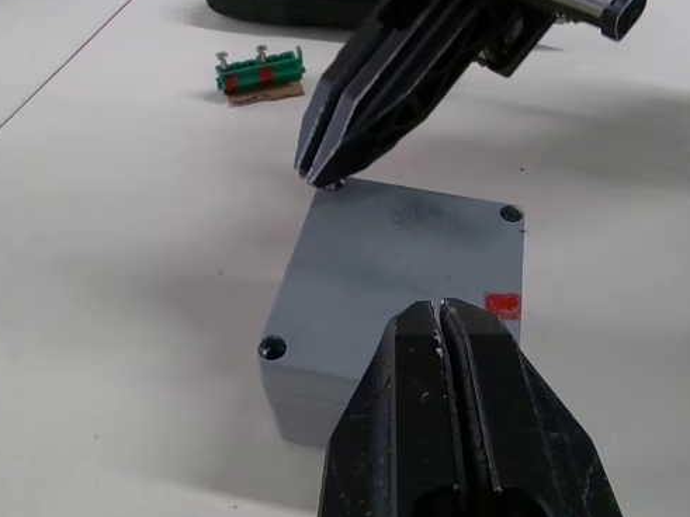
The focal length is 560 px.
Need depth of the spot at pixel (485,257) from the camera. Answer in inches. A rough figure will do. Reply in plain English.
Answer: The spot at pixel (485,257) lies at roughly 7 inches from the camera.
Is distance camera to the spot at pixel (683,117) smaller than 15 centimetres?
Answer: Nope
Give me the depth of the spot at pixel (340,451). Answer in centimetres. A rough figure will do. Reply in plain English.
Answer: The range from the camera to the spot at pixel (340,451) is 6 centimetres.
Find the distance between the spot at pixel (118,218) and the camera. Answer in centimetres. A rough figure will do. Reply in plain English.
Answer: In camera coordinates, the spot at pixel (118,218) has a depth of 26 centimetres.
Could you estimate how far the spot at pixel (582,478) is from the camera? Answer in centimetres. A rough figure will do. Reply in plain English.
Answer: The camera sees the spot at pixel (582,478) at a depth of 6 centimetres.
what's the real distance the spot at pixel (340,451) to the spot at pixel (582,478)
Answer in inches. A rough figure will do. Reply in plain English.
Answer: The distance separating the spot at pixel (340,451) and the spot at pixel (582,478) is roughly 1 inch.
